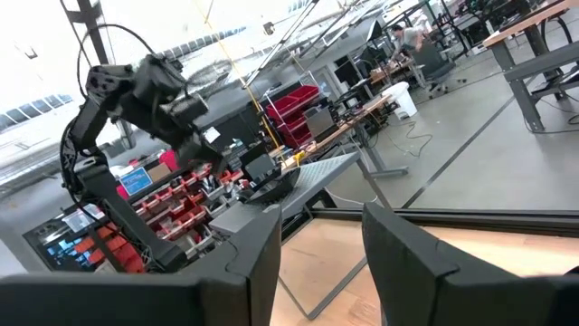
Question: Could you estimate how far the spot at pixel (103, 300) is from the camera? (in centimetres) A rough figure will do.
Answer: approximately 3 cm

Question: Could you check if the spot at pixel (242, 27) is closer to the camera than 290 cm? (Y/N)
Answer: N

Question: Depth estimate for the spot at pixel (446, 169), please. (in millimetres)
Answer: approximately 2593 mm

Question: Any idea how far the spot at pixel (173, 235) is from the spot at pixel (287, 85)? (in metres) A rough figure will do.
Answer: approximately 3.23 m

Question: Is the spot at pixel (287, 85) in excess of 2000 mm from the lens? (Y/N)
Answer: Y

